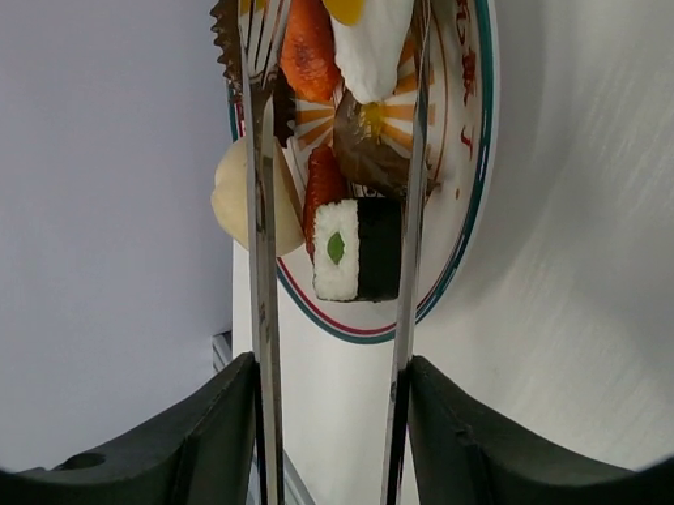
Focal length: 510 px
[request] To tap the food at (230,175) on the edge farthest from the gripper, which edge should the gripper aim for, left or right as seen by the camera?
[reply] left
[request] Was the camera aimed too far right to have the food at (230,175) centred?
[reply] yes
